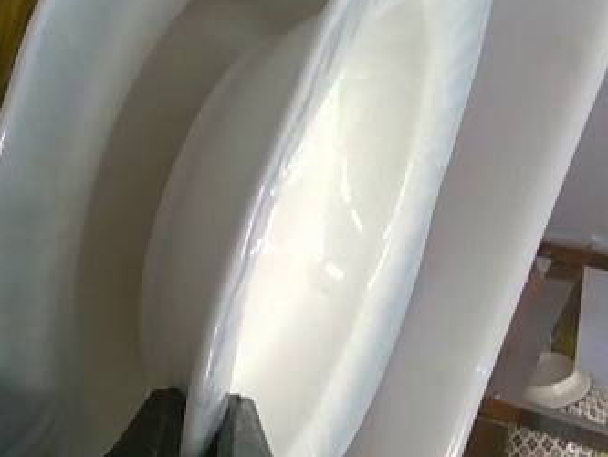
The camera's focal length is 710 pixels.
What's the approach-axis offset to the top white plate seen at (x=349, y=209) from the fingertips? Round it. 9 centimetres
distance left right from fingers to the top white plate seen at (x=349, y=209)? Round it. 4 centimetres right
